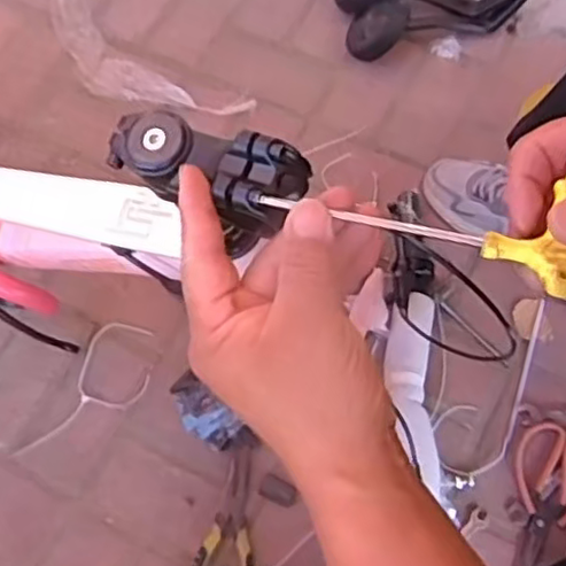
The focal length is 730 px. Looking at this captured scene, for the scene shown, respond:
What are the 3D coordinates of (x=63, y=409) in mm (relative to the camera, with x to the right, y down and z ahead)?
(-274, 159, 938)

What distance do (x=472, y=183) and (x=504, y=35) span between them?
299 mm

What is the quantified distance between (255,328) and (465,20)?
0.912 meters

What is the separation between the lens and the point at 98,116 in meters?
1.086

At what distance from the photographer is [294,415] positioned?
317mm

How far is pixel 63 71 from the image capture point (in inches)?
44.47

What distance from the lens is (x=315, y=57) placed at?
1116 mm

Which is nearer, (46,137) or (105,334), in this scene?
(105,334)

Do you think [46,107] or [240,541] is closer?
[240,541]

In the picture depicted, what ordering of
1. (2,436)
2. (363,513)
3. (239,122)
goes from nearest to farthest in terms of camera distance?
(363,513)
(2,436)
(239,122)

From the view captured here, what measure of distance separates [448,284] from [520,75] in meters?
0.355

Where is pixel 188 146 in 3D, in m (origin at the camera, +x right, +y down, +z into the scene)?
(-0.046, -0.068, 0.369)

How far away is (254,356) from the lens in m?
0.315

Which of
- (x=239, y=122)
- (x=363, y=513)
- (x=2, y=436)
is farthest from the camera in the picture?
(x=239, y=122)

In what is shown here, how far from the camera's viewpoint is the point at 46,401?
94.4 centimetres

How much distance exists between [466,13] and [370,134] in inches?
9.74

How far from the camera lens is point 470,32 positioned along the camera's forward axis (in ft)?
3.570

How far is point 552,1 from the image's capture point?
3.617 ft

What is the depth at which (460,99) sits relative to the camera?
1.066 meters

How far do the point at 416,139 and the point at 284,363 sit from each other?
2.602 ft

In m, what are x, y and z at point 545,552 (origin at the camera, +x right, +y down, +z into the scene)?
(0.294, 0.302, 0.801)

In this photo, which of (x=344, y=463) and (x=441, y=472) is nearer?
(x=344, y=463)

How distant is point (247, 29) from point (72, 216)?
679 mm
